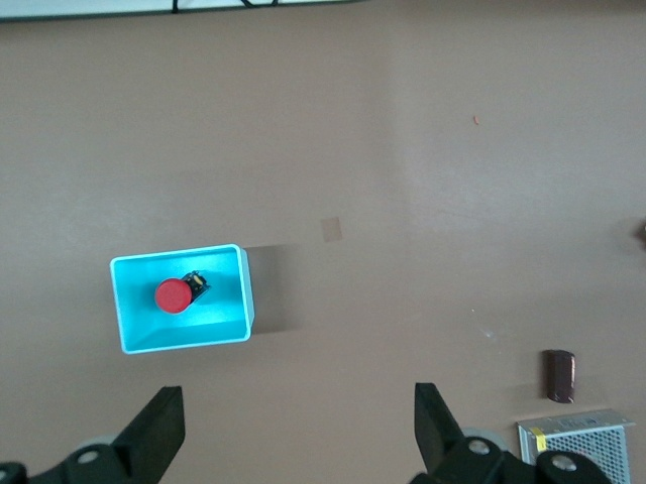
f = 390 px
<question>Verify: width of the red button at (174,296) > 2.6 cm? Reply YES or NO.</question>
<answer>YES</answer>
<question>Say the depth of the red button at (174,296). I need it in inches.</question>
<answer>16.5 in</answer>
